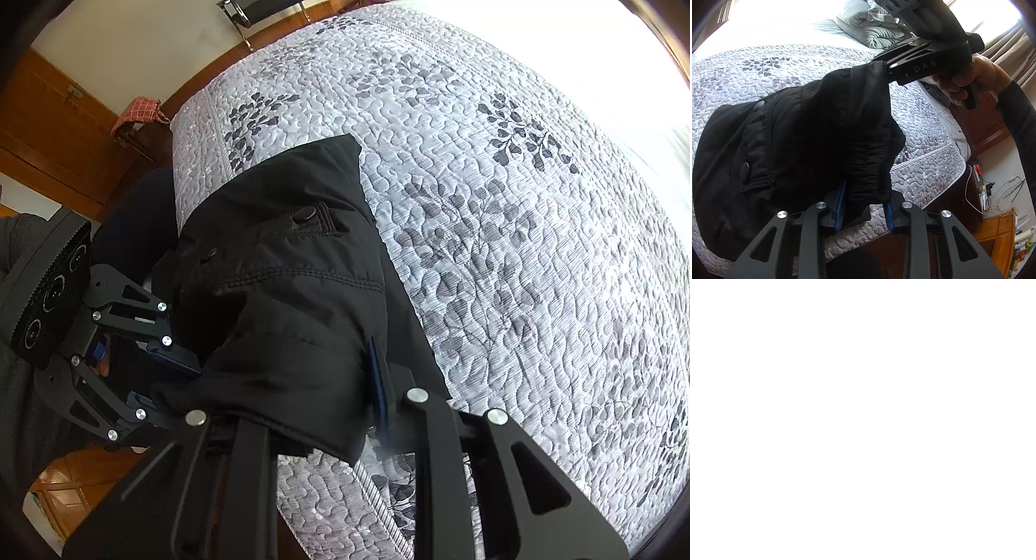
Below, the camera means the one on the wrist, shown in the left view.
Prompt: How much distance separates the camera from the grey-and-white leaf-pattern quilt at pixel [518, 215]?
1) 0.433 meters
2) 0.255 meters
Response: 2

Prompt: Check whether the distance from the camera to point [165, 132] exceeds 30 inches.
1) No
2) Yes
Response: 2

